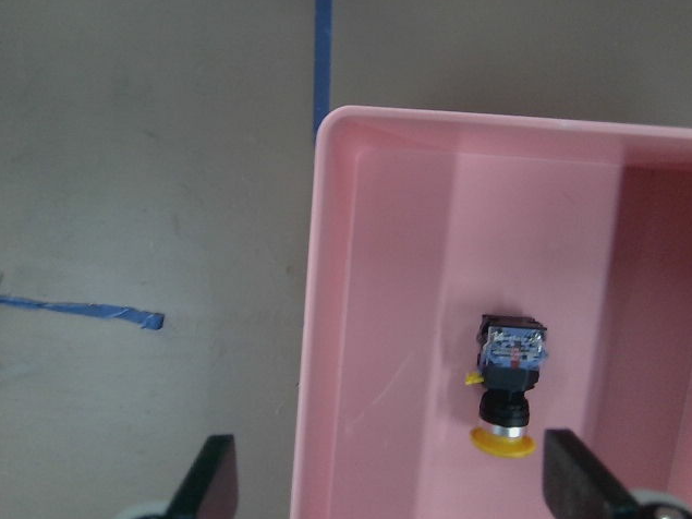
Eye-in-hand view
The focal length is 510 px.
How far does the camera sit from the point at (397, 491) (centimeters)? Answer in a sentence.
The range from the camera to the point at (397, 491) is 34.0 centimeters.

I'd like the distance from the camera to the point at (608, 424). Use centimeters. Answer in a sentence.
The camera is separated from the point at (608, 424) by 32.2 centimeters.

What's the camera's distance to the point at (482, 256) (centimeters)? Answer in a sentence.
The point at (482, 256) lies at roughly 31.4 centimeters from the camera.

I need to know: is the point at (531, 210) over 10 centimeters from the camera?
Yes

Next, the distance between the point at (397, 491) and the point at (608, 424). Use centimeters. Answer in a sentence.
The straight-line distance between the point at (397, 491) and the point at (608, 424) is 14.4 centimeters.

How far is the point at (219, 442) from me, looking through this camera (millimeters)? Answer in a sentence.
Looking through the camera, the point at (219, 442) is about 138 millimeters away.

